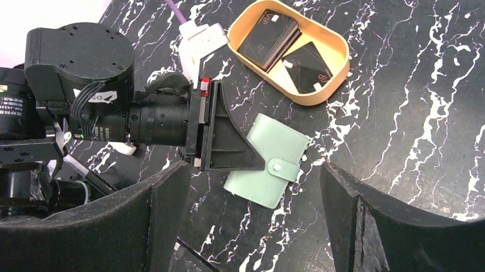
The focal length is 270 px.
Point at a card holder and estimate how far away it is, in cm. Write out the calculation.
Position in the image: (279, 142)
Edge pixels: (251, 200), (286, 125)
Size in pixels = sqrt((286 - 251)^2 + (200 - 125)^2) = 83 px
Real size ≈ 10.4 cm
Depth = focal length * real size / size in pixels = 270 * 10.4 / 83 = 33.8 cm
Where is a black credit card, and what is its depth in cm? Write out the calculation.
Position in the image: (305, 65)
Edge pixels: (292, 78), (323, 60)
Size in pixels = sqrt((323 - 292)^2 + (78 - 60)^2) = 36 px
Real size ≈ 5.2 cm
Depth = focal length * real size / size in pixels = 270 * 5.2 / 36 = 39.0 cm
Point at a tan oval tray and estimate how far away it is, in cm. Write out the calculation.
Position in the image: (329, 41)
Edge pixels: (266, 80), (312, 20)
Size in pixels = sqrt((312 - 266)^2 + (80 - 20)^2) = 76 px
Real size ≈ 10.8 cm
Depth = focal length * real size / size in pixels = 270 * 10.8 / 76 = 38.4 cm
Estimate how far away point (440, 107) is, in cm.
33.0
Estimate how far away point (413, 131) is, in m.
0.33
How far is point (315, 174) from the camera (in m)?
0.36
